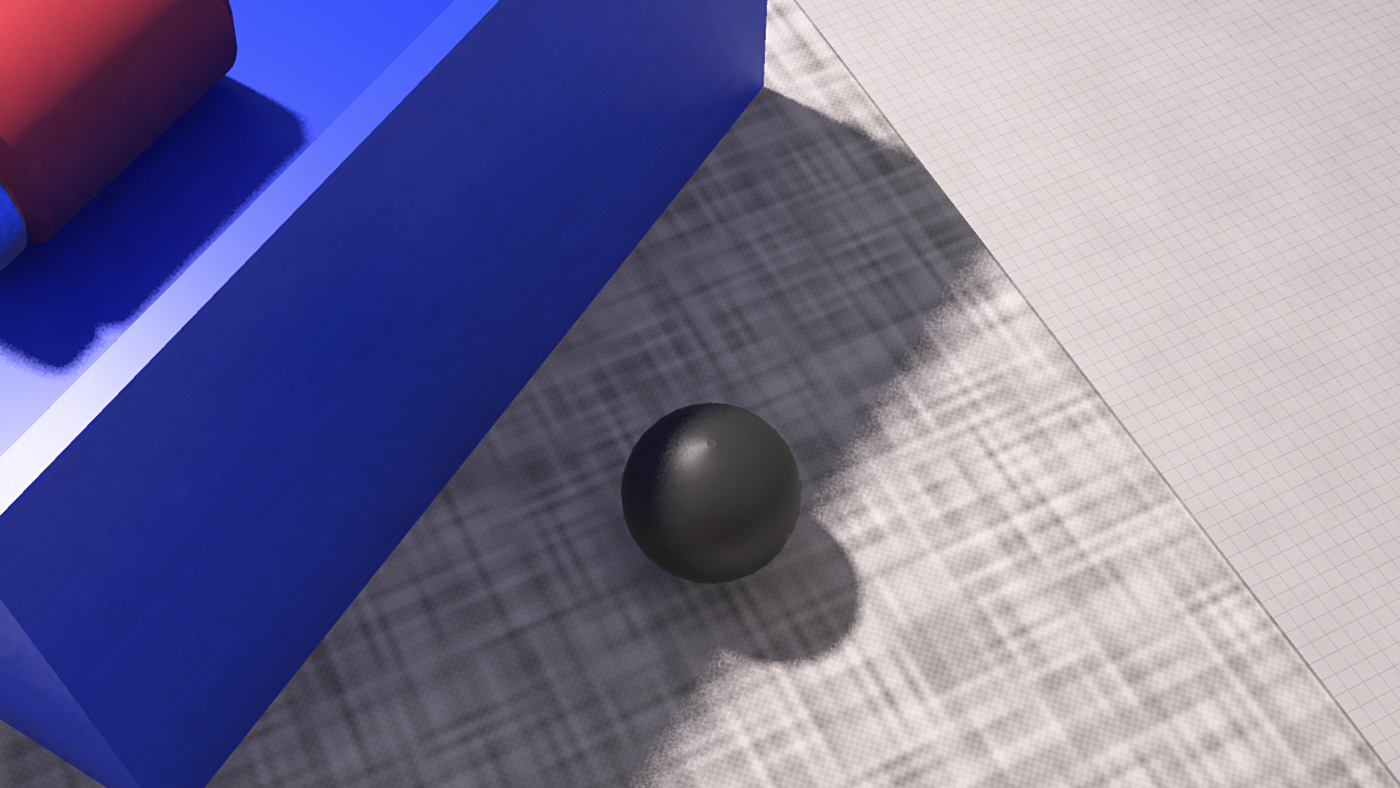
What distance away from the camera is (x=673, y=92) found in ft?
1.382

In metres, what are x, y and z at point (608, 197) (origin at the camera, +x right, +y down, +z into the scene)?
(-0.023, -0.050, 0.413)

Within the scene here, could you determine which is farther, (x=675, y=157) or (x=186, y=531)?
(x=675, y=157)

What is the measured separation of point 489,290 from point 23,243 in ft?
0.431

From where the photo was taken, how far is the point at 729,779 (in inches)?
14.03

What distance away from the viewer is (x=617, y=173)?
412 mm

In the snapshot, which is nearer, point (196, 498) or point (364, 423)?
point (196, 498)

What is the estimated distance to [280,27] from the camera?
489 mm

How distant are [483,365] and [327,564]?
61mm

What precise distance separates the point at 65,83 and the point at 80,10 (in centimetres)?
2.0

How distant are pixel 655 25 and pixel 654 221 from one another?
0.223ft

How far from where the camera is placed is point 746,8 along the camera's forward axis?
1.447 feet

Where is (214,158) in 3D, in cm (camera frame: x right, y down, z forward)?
(-13.6, -6.6, 45.8)

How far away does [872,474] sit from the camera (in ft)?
1.317

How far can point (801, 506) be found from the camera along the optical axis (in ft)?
1.300

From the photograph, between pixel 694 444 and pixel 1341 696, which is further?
pixel 1341 696

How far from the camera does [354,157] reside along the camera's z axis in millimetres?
302
